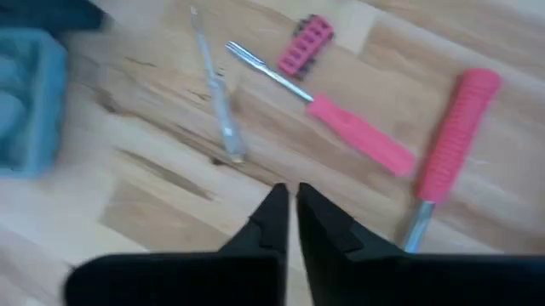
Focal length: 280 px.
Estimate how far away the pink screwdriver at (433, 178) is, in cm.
21.1
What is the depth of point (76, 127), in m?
0.239
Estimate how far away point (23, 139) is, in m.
0.227
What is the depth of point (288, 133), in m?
0.224
